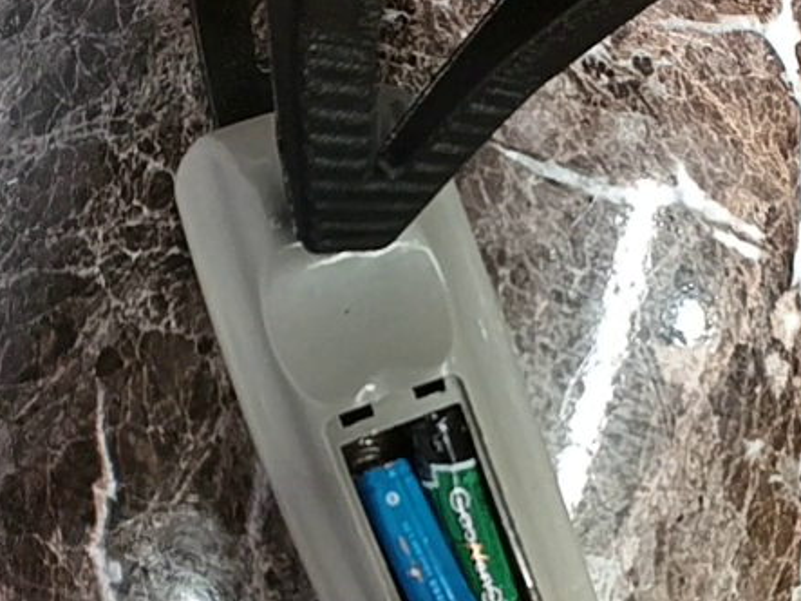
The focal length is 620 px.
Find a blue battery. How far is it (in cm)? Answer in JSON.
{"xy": [414, 545], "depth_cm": 9.9}
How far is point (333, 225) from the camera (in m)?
0.085
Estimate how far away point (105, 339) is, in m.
0.109
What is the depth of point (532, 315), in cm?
12.8
